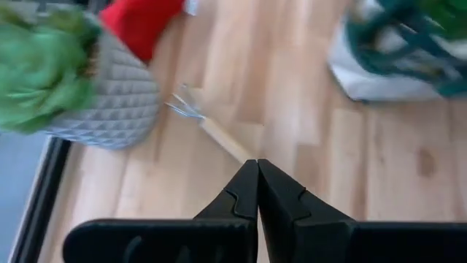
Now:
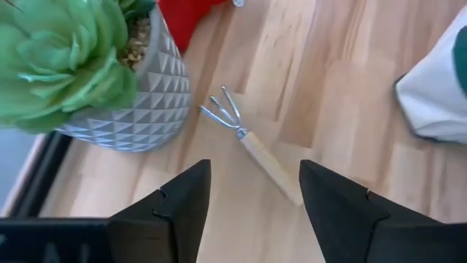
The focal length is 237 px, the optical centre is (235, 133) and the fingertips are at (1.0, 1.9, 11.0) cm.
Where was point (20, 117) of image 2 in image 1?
[15, 123]
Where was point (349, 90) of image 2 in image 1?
[291, 68]
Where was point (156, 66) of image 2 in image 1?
[110, 75]
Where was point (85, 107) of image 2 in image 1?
[59, 111]
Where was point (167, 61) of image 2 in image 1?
[123, 70]
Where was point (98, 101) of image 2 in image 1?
[66, 106]
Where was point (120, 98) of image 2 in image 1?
[83, 102]
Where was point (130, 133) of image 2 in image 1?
[105, 129]
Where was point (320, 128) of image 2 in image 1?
[269, 105]
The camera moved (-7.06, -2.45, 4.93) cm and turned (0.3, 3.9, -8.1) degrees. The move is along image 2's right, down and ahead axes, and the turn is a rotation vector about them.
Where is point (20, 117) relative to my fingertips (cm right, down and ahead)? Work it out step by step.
Same point in image 1: (15, 123)
Lens distortion: small
With the camera's turn undone = (15, 123) rotated by (-0.3, -3.9, 8.1) degrees = (-13, 89)
Parallax in x = -13 - 20 = -33 px
Pixels from centre = -13 - 235 = -248 px
Depth = (focal length * move right - pixels from centre * move ahead) / parallax = (237 * (-7.06) - (-248) * 4.93) / (-33) = (-1673.22 - (-1222.64)) / (-33) = -450.58 / (-33) = 13.7 cm
Right of the camera ~ -12.6 cm
Down from the camera ~ -0.9 cm
Offset = (right, down, depth) - fingertips = (-12.6, -0.9, 13.7) - (1.0, 1.9, 11.0) = (-13.6, -2.8, 2.7) cm
Would closing now pinch that exact spot? no
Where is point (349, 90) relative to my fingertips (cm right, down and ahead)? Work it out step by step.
Same point in image 1: (291, 68)
Lens distortion: small
With the camera's turn undone = (291, 68) rotated by (-0.3, -3.9, 8.1) degrees = (283, 78)
Parallax in x = 283 - 349 = -66 px
Pixels from centre = 283 - 235 = 48 px
Depth = (focal length * move right - pixels from centre * move ahead) / parallax = (237 * (-7.06) - 48 * 4.93) / (-66) = (-1673.22 - 236.64) / (-66) = -1909.86 / (-66) = 28.9 cm
Right of the camera ~ 14.1 cm
Down from the camera ~ -5.4 cm
Offset = (right, down, depth) - fingertips = (14.1, -5.4, 28.9) - (1.0, 1.9, 11.0) = (13.1, -7.3, 17.9) cm
Would closing now pinch that exact spot? no
